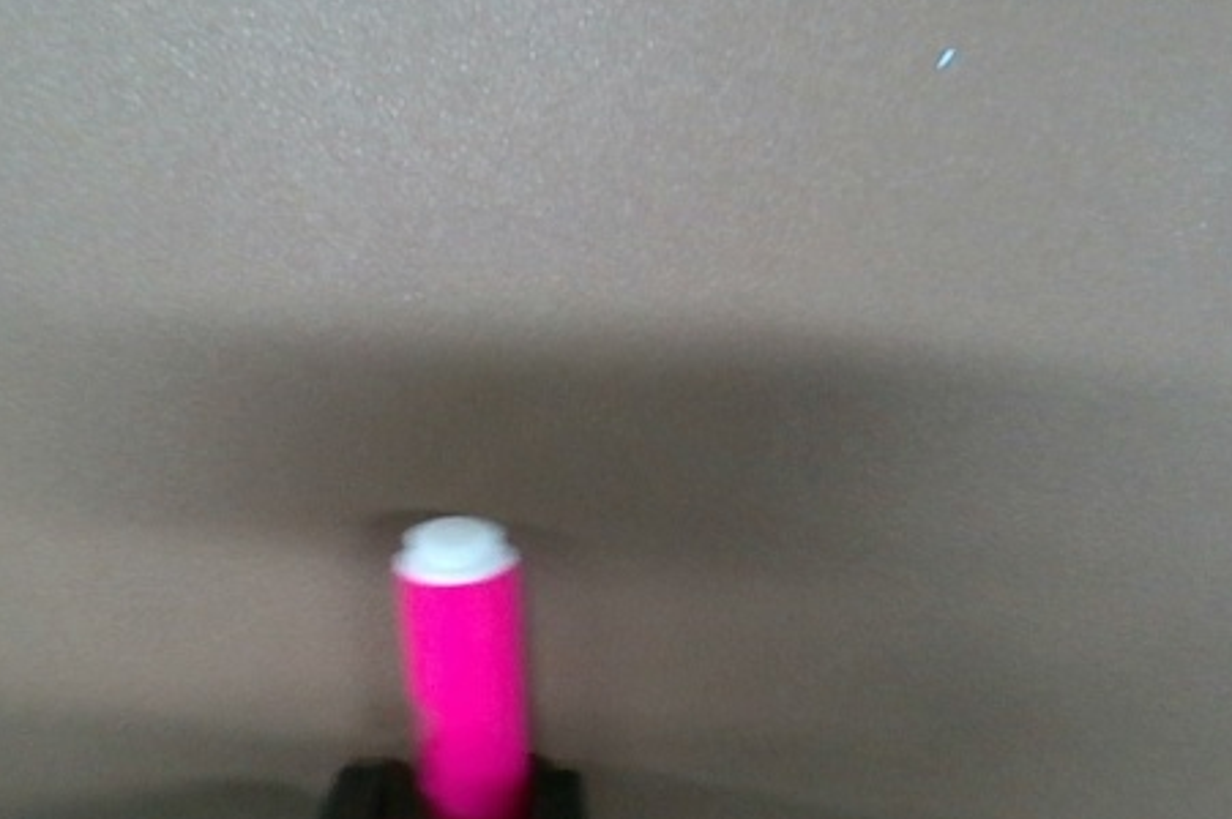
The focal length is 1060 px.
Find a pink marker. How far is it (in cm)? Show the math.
Position in the image: (454, 571)
Edges: (428, 802), (528, 792)
Size in pixels = √((528 − 428)² + (802 − 792)²) = 100 px
Real size ≈ 1.4 cm
Distance from the camera = focal length × real size ÷ size in pixels = 1060 × 1.4 ÷ 100 = 14.8 cm
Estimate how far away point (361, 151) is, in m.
0.141
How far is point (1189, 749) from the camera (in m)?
0.159
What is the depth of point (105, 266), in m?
0.144
